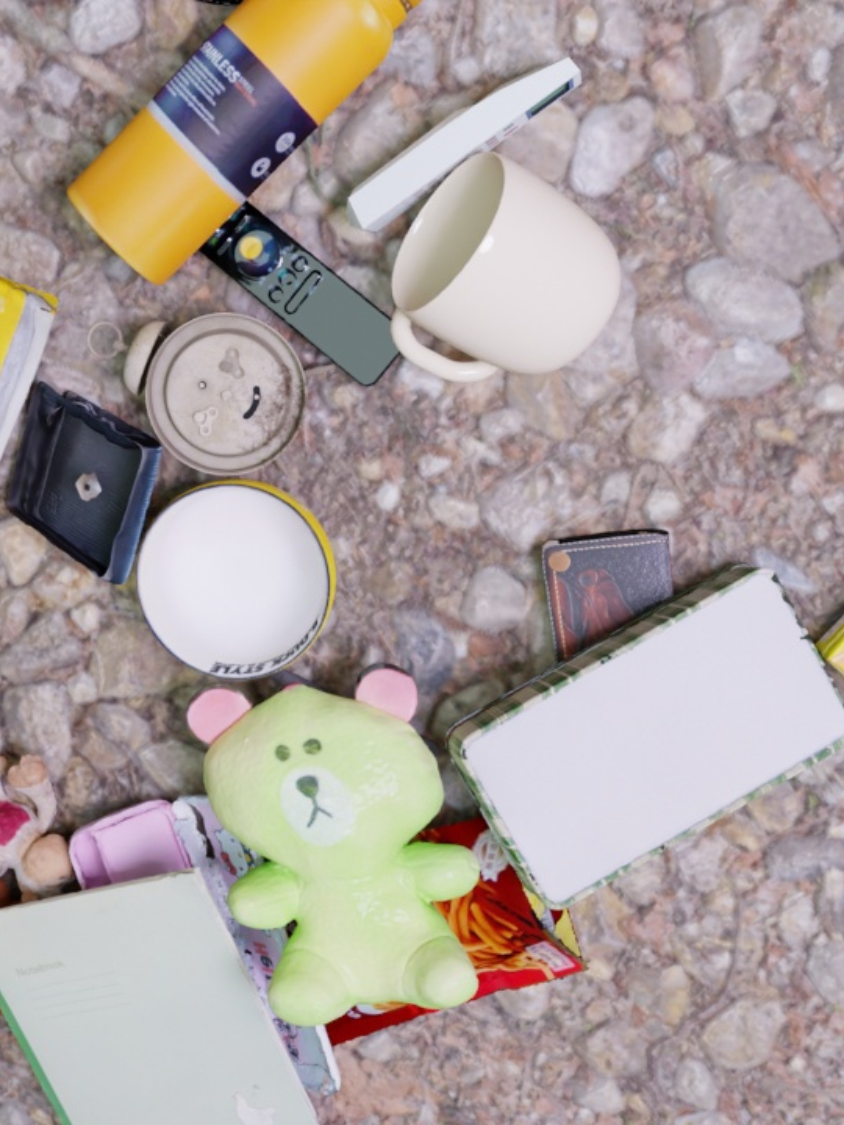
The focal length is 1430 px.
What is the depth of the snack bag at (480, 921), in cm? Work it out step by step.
Edge pixels: (326, 1029), (580, 951)
Actual size ≈ 16.6 cm
Size in the image = √((580 − 326)² + (1029 − 951)²) = 266 px
Distance = focal length × actual size / size in the image = 1430 × 16.6 / 266 = 89.2 cm
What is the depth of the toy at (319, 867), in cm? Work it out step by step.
Edge pixels: (305, 684), (374, 1007)
Actual size ≈ 19.0 cm
Size in the image = √((374 − 305)² + (1007 − 684)²) = 330 px
Distance = focal length × actual size / size in the image = 1430 × 19.0 / 330 = 82.3 cm
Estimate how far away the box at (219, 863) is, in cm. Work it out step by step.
Edge pixels: (70, 838), (340, 1080)
Actual size ≈ 23.1 cm
Size in the image = √((340 − 70)² + (1080 − 838)²) = 363 px
Distance = focal length × actual size / size in the image = 1430 × 23.1 / 363 = 91.0 cm
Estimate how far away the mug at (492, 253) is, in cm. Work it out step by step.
Edge pixels: (391, 268), (621, 268)
Actual size ≈ 12.4 cm
Size in the image = 621 − 391 = 230 px
Distance = focal length × actual size / size in the image = 1430 × 12.4 / 230 = 77.1 cm
